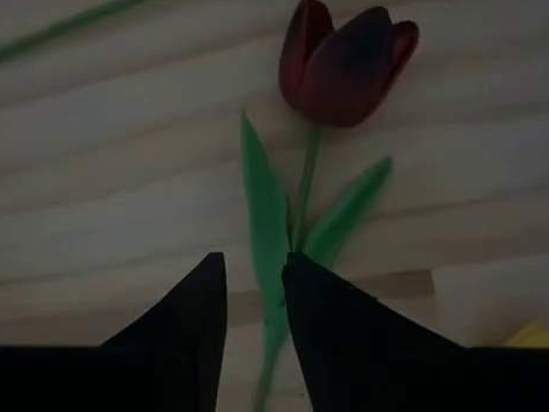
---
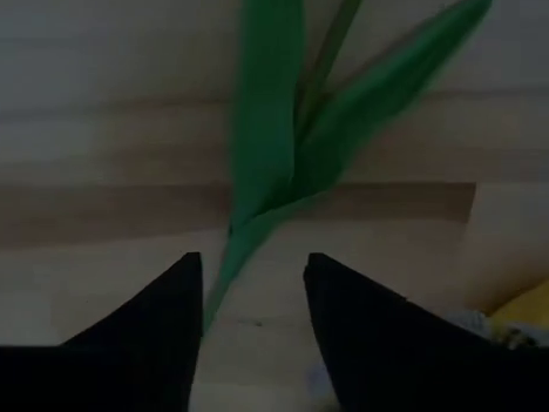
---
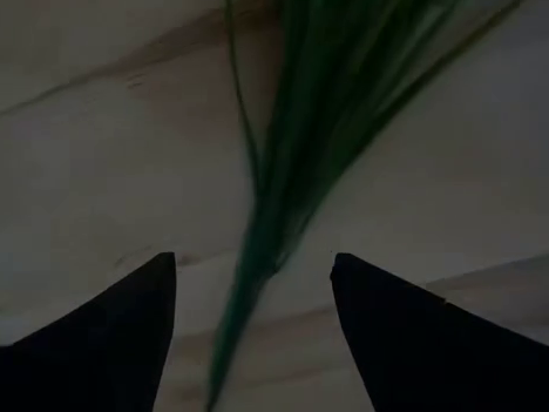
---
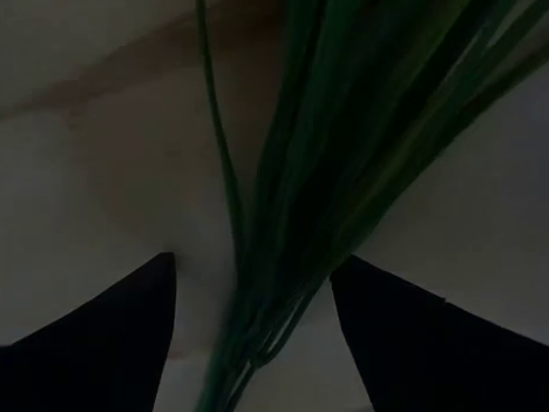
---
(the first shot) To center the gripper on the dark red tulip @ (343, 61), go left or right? right
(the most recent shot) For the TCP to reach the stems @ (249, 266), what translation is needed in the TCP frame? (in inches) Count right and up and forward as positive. (-0.1, 0.1, -0.2)
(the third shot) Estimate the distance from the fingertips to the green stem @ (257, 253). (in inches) 2.4
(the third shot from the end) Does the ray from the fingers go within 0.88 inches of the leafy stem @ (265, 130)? nope
